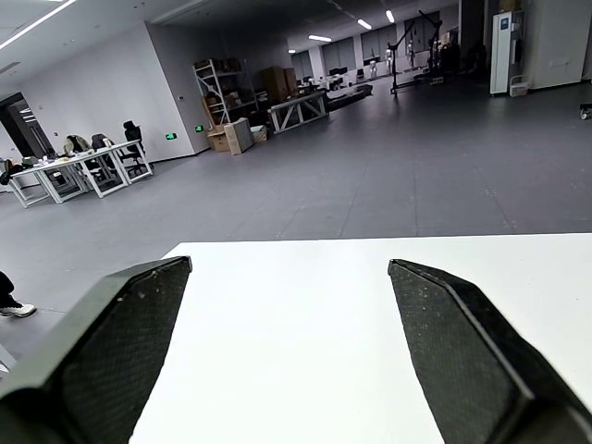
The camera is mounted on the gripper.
The spot at pixel [279, 301] lies at roughly 38.8 centimeters from the camera.
The spot at pixel [365, 420] lies at roughly 23.4 centimeters from the camera.
The spot at pixel [252, 329] lies at roughly 35.5 centimeters from the camera.
The spot at pixel [140, 375] lies at roughly 6.7 centimeters from the camera.
The spot at pixel [445, 325] lies at roughly 6.6 centimeters from the camera.
